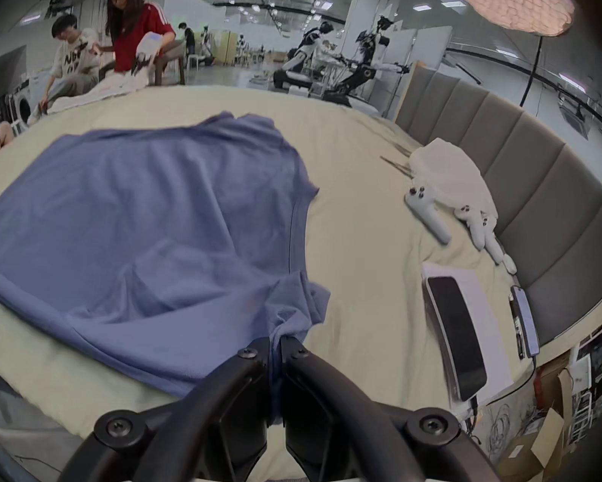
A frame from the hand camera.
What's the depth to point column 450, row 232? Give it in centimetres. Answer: Approx. 33.6 cm
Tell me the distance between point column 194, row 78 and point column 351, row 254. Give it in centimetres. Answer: Approx. 508.4 cm
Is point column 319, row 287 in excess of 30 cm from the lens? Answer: No
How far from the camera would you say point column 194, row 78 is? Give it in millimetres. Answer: Approx. 3283 mm
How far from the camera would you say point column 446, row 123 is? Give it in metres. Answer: Approx. 0.597 m
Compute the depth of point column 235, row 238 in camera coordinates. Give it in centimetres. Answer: Approx. 22.4 cm
